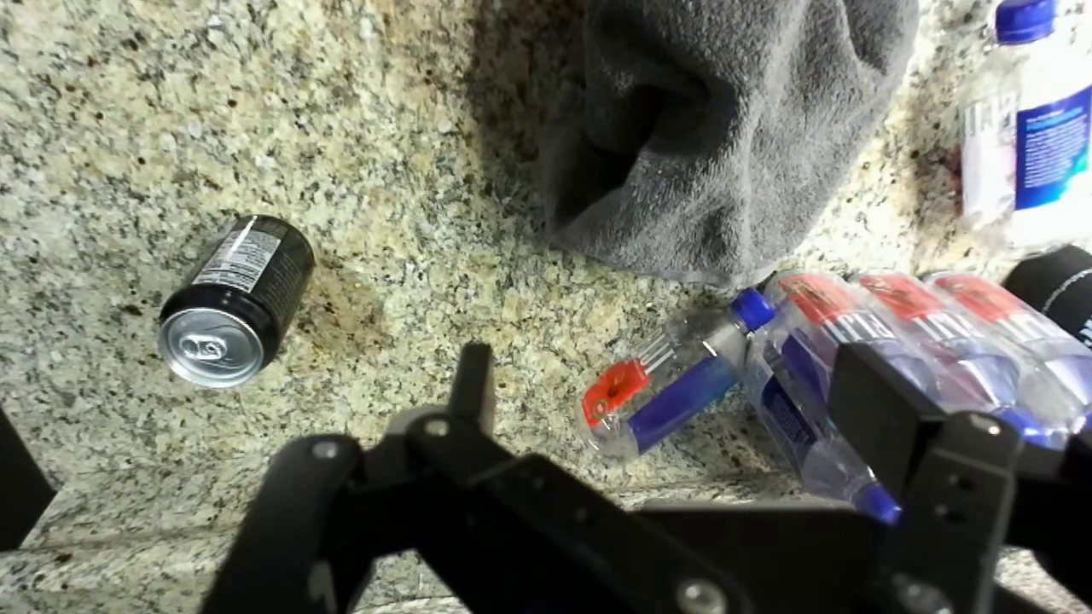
Grasp planning: width of the black can? In inches, please.
=> 2.4
How far is the granite counter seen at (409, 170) from where the picture was taken? In inches, please.
=> 17.1
How long is the black can in actual size? In inches, please.
=> 4.8
depth from camera for the blue-capped bottle
In inches, please.
=> 16.0
